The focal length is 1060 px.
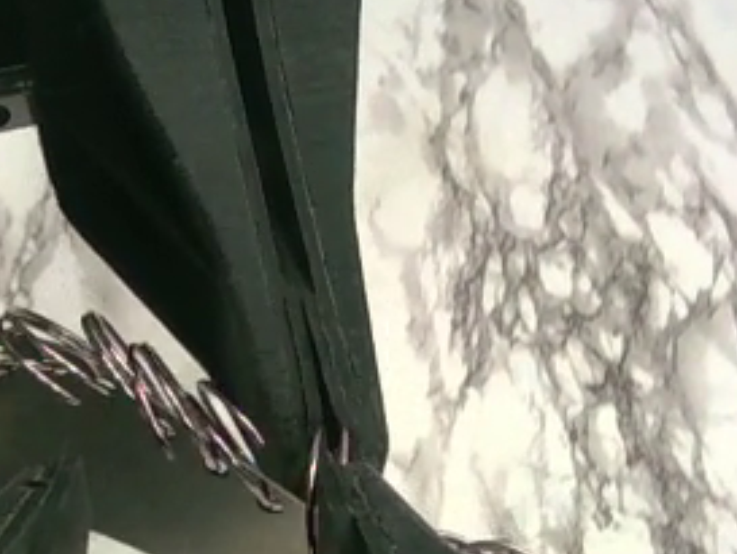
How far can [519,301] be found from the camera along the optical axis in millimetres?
562

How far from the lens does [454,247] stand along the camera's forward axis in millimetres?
560

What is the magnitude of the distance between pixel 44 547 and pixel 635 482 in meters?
0.466

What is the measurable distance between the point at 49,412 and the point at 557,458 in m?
0.394

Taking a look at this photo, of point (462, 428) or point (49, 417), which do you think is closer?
point (49, 417)

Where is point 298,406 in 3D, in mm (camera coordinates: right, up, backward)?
(-10, -19, -155)

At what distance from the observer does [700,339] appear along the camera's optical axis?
0.608 m

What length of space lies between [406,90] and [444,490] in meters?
0.232

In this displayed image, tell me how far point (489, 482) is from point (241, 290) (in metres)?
0.370

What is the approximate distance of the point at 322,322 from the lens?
0.507ft

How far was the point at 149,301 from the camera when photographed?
18.0cm

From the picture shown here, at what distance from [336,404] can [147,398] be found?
0.029 metres

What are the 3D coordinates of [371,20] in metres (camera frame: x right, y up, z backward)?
(0.000, 0.145, -0.617)

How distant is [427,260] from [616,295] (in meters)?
0.116

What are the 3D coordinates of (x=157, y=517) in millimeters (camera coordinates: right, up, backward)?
(-35, -40, -172)

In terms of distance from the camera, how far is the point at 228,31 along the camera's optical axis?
0.499 ft

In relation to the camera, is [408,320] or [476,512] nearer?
[476,512]

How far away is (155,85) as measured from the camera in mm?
141

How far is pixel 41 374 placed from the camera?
15.9cm

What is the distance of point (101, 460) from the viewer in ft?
0.545

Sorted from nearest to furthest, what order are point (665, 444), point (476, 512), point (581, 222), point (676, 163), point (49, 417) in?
1. point (49, 417)
2. point (476, 512)
3. point (665, 444)
4. point (581, 222)
5. point (676, 163)

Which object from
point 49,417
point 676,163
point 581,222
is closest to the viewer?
point 49,417

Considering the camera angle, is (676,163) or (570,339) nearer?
(570,339)
